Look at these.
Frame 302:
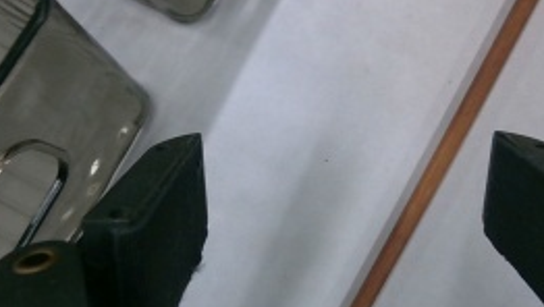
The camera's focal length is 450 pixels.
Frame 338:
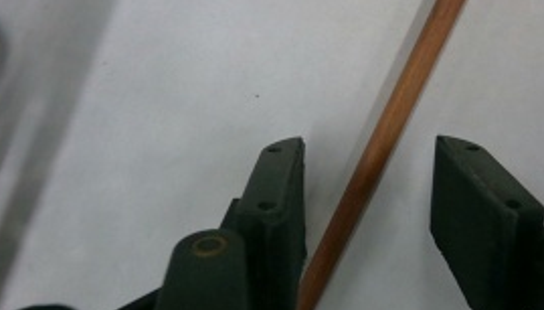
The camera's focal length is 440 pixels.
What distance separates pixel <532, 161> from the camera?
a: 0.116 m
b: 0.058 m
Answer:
a
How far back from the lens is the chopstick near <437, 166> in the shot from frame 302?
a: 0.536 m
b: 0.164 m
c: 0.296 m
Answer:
b
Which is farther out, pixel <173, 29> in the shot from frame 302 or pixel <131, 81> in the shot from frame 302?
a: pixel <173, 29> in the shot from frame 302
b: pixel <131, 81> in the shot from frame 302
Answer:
a
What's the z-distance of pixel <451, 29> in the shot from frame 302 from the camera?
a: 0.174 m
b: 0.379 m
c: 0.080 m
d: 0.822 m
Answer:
a
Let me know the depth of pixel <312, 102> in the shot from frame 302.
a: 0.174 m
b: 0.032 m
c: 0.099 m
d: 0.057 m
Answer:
a
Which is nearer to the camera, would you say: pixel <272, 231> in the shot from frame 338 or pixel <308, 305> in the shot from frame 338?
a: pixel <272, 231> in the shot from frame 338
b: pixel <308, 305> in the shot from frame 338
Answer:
a
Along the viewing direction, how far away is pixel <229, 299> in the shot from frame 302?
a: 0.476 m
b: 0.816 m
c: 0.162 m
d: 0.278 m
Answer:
c
